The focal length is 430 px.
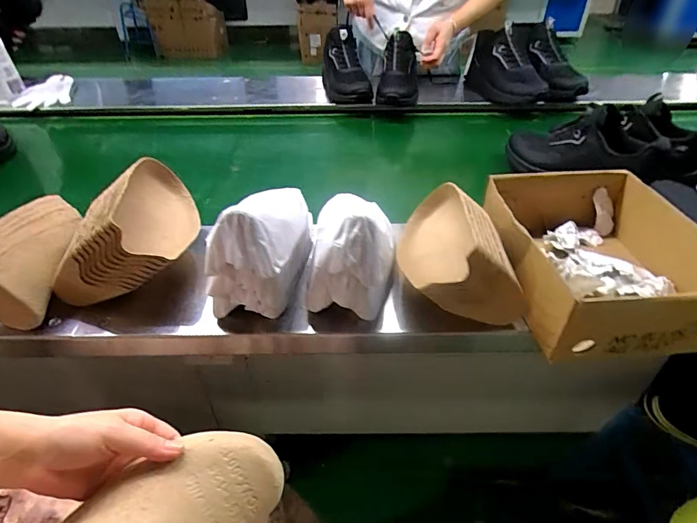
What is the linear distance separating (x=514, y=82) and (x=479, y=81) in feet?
0.57

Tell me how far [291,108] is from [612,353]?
921 millimetres

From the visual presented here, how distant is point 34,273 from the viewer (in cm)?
52.8

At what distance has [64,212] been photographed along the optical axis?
59.5 centimetres

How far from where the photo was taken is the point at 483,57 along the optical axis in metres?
1.19

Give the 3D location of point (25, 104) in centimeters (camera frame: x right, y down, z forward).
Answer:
(-85.4, -41.3, 112.8)

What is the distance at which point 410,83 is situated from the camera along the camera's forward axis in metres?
1.06

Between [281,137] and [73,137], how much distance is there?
69.6cm

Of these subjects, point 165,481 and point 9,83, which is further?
point 9,83

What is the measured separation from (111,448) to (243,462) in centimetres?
10.7

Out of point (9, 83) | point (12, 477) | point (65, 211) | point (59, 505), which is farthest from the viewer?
point (9, 83)

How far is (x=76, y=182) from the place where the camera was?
4.417ft

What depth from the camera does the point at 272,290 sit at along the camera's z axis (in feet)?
1.59

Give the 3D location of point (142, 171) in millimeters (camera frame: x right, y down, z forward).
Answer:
(-312, -137, 649)

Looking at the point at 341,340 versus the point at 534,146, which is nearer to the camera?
the point at 341,340

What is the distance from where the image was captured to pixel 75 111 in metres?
1.11

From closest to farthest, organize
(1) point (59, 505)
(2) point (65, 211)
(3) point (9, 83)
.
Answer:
(1) point (59, 505), (2) point (65, 211), (3) point (9, 83)

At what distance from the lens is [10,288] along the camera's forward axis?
19.69 inches

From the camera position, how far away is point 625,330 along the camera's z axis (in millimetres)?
452

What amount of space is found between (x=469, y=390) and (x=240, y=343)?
1.689 feet

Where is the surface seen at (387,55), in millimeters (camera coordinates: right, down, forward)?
(103, -539, 1117)

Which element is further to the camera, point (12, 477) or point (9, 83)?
point (9, 83)

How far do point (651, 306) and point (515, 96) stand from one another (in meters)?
0.82
